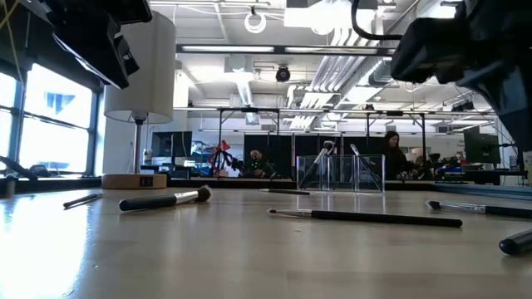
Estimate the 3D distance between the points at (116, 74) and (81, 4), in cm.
7.9
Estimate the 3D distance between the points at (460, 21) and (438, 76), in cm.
5.8
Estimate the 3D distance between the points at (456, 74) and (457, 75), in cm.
0.2
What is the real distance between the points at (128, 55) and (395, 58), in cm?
35.6
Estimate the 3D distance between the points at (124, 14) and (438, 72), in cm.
38.2
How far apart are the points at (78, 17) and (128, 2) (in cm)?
6.7
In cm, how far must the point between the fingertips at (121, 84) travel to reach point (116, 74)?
1.1
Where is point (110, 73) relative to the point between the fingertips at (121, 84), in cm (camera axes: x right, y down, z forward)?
-1.0, -1.1, -0.6
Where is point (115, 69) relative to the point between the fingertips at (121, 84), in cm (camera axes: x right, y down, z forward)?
-0.5, -1.6, -0.5
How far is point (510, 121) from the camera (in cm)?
22.6
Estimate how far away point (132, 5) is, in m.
0.335
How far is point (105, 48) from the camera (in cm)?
30.0
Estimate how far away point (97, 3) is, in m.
0.312
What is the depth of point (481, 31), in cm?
22.9
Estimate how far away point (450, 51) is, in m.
0.201
